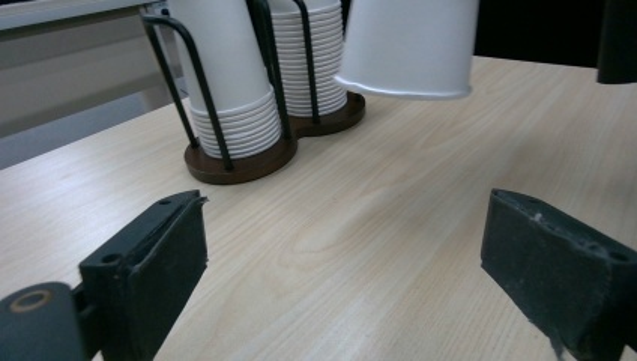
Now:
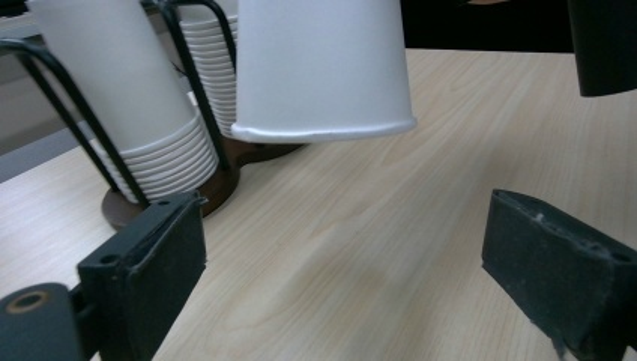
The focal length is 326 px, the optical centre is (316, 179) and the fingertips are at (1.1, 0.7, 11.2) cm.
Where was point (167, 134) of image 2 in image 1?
[249, 102]
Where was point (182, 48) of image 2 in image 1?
[268, 34]
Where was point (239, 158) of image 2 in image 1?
[298, 131]
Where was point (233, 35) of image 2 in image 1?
[311, 24]
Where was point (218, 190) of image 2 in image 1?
[281, 154]
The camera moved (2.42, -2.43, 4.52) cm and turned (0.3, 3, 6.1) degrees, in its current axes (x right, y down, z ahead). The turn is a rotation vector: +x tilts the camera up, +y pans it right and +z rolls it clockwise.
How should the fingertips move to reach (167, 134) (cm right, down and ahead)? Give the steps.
Match in image 1: (249, 102)
Lens distortion: small
With the camera's turn undone = (249, 102) rotated by (-0.3, -3, -6.1) degrees = (223, 111)
Parallax in x = 223 - 167 = 56 px
Pixels from centre = 223 - 316 = -93 px
Depth = (focal length * move right - pixels from centre * move ahead) / parallax = (326 * 2.42 - (-93) * 4.52) / 56 = (788.92 - (-420.36)) / 56 = 1209.28 / 56 = 21.6 cm
Right of the camera = (x - centre x) * depth / focal length = (167 - 316) * 21.6 / 326 = -9.9 cm
Down from the camera = (y - centre y) * depth / focal length = (134 - 179) * 21.6 / 326 = -3.0 cm
From the fingertips = (right, down, depth) - fingertips = (-9.9, -3.0, 21.6) - (1.1, 0.7, 11.2) = (-11.0, -3.7, 10.4) cm
If I closed now, would that point be between the fingertips? no
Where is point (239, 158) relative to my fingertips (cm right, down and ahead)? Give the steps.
Match in image 1: (298, 131)
Lens distortion: small
With the camera's turn undone = (298, 131) rotated by (-0.3, -3, -6.1) degrees = (276, 136)
Parallax in x = 276 - 239 = 37 px
Pixels from centre = 276 - 316 = -40 px
Depth = (focal length * move right - pixels from centre * move ahead) / parallax = (326 * 2.42 - (-40) * 4.52) / 37 = (788.92 - (-180.8)) / 37 = 969.72 / 37 = 26.2 cm
Right of the camera = (x - centre x) * depth / focal length = (239 - 316) * 26.2 / 326 = -6.2 cm
Down from the camera = (y - centre y) * depth / focal length = (158 - 179) * 26.2 / 326 = -1.7 cm
From the fingertips = (right, down, depth) - fingertips = (-6.2, -1.7, 26.2) - (1.1, 0.7, 11.2) = (-7.3, -2.4, 15.0) cm
If I closed now, would that point be between the fingertips? no
